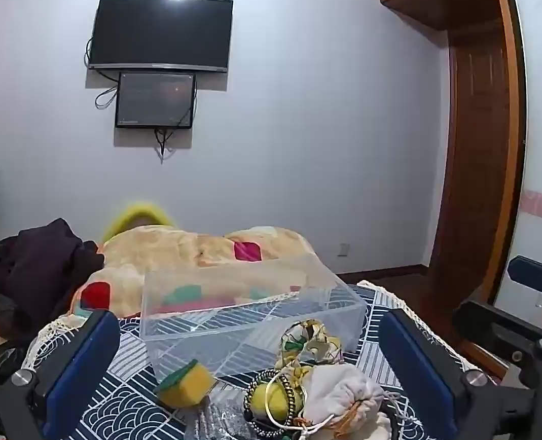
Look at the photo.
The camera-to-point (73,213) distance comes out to 1.4 m.
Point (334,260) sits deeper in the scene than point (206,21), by 0.7 m.
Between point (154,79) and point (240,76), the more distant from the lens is point (240,76).
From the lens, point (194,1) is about 1.3 m away.
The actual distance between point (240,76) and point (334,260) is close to 1.3 m.
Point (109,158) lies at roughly 1.5 m from the camera.
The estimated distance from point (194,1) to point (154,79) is 0.5 m.
